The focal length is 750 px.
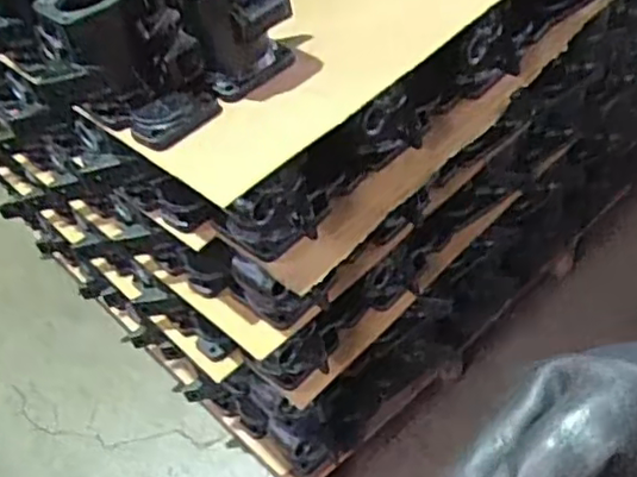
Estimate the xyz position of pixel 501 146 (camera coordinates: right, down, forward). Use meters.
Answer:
(0.282, -0.141, 1.139)

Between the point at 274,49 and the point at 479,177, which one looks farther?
the point at 479,177

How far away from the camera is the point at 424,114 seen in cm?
96.7

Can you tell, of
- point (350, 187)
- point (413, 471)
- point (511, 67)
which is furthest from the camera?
point (413, 471)

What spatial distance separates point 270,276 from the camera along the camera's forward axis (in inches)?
34.24

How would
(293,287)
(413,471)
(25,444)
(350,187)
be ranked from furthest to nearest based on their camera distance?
(25,444) → (413,471) → (350,187) → (293,287)

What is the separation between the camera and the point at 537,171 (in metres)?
1.277

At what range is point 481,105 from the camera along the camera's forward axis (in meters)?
1.029

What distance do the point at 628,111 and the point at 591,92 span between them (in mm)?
188

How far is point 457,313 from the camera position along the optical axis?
1308mm

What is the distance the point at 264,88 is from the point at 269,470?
0.744 metres

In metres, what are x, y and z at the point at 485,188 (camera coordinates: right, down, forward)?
(0.266, -0.080, 1.182)

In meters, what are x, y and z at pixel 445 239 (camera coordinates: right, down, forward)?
(0.203, 0.002, 1.180)

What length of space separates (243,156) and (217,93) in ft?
0.268

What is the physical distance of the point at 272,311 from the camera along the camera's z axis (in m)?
0.944

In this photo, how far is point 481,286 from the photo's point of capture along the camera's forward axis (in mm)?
1332

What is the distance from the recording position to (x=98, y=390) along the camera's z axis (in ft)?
5.116

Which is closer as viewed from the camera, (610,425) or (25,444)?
(610,425)

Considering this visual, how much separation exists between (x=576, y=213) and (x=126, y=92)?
3.142 feet

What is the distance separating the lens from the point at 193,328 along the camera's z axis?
1116 mm

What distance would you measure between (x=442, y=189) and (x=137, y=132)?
0.451 meters

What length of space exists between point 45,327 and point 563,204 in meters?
1.139

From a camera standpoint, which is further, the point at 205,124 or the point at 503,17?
the point at 503,17
